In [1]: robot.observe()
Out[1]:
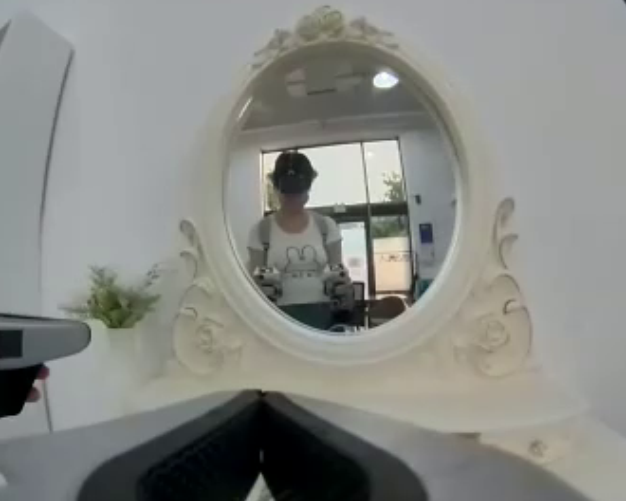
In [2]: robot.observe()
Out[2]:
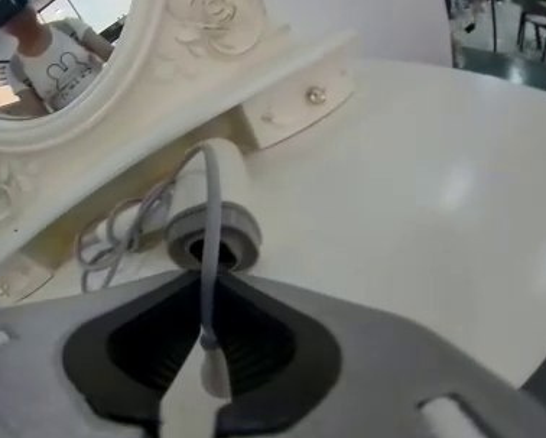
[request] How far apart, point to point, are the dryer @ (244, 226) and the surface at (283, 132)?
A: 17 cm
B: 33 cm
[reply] A
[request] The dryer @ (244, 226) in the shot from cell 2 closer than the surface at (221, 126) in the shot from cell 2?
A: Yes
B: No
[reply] A
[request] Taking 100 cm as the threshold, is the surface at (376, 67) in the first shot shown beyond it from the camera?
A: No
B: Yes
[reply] A
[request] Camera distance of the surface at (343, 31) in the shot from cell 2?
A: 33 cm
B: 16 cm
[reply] A
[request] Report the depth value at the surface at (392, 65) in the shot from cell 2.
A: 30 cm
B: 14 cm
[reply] A
